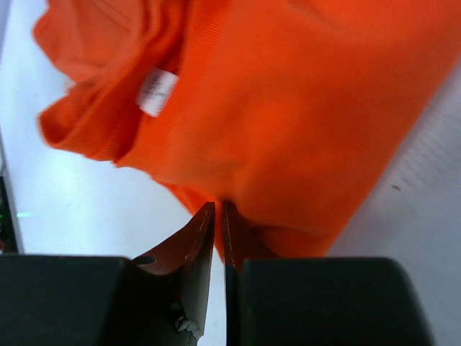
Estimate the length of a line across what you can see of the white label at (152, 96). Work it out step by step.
Actual size ~ 2.7 cm
Endpoints: (144, 112), (166, 71)
Size in the image = sqrt((166 - 144)**2 + (112 - 71)**2) = 47 px
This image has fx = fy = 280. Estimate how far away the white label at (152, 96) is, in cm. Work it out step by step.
Depth = focal length * actual size / size in the image = 280 * 2.7 / 47 = 16.1 cm
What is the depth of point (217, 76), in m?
0.12
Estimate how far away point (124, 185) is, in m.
0.24
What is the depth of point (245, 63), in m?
0.11
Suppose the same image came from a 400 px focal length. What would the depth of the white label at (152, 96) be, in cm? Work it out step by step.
Depth = focal length * actual size / size in the image = 400 * 2.7 / 47 = 23.0 cm
